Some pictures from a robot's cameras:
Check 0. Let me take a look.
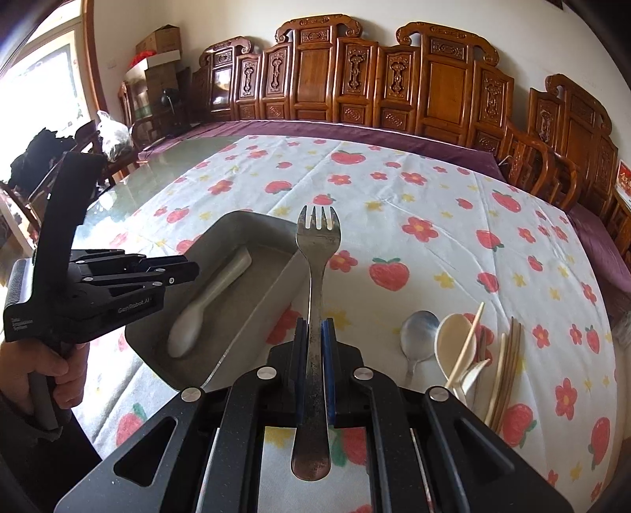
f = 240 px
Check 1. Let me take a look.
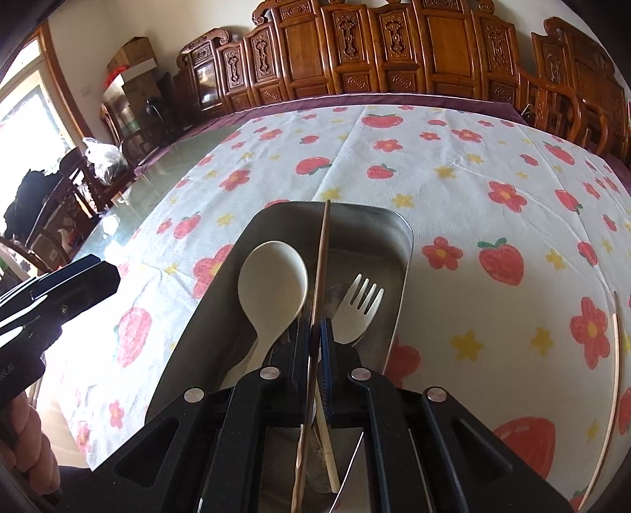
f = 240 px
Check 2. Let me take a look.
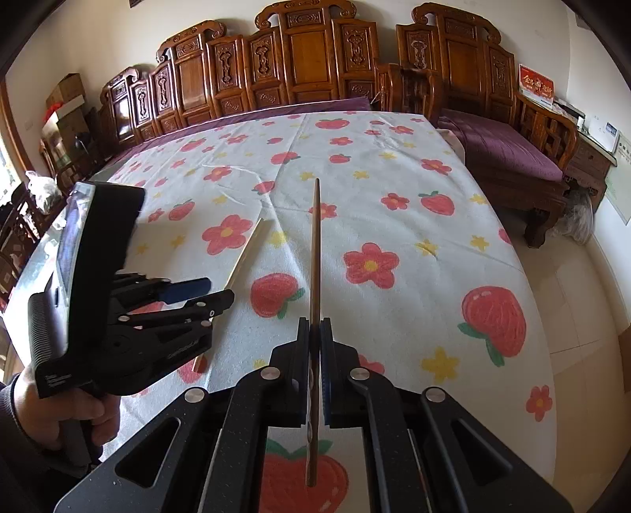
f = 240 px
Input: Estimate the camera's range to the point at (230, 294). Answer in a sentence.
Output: From the lens, the point at (230, 294) is about 214 mm away.
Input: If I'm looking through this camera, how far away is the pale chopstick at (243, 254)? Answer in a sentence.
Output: In this image, the depth of the pale chopstick at (243, 254) is roughly 265 mm.
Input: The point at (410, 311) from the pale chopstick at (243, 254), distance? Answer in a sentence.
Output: Measured point to point, the point at (410, 311) and the pale chopstick at (243, 254) are 184 mm apart.
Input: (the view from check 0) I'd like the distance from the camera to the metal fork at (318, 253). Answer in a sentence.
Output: Looking through the camera, the metal fork at (318, 253) is about 153 mm away.
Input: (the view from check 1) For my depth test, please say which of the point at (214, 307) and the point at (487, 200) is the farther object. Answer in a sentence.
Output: Comparing the point at (214, 307) with the point at (487, 200), the object at greater depth is the point at (487, 200).
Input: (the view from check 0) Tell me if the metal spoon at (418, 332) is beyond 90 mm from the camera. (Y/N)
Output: Y
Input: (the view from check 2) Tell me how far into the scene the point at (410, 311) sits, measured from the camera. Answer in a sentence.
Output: The camera sees the point at (410, 311) at a depth of 201 mm.
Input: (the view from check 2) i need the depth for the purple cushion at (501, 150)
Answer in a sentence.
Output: In camera coordinates, the purple cushion at (501, 150) has a depth of 572 mm.
